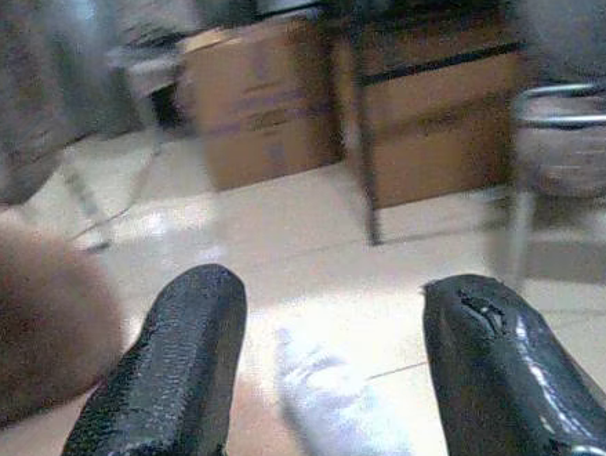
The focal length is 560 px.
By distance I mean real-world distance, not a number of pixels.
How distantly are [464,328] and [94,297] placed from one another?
0.735 meters

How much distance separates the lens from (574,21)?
42.67 inches

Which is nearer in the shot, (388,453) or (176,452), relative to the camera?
(176,452)

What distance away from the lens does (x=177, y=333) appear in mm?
71

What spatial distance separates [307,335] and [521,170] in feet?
1.976

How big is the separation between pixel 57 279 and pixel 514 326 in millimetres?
726

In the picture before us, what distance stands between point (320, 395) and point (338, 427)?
0.050 metres

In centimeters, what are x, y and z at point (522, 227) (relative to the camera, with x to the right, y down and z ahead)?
(45.6, 0.0, 119.0)

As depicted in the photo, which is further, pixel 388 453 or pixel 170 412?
pixel 388 453

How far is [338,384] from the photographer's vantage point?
0.686 metres

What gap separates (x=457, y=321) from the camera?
8.1cm

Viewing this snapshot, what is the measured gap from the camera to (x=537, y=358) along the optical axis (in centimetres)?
6.8

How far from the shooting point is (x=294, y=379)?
71.3 centimetres

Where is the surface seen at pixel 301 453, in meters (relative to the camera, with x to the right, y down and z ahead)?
(-0.002, 0.255, 0.626)

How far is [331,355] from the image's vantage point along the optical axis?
2.412 ft

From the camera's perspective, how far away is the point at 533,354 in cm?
6.8

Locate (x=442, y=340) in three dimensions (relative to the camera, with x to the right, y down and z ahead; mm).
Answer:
(21, 17, 86)

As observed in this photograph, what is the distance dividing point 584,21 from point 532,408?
1.196m

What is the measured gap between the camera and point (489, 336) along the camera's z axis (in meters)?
0.073

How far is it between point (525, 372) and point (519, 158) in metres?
1.131
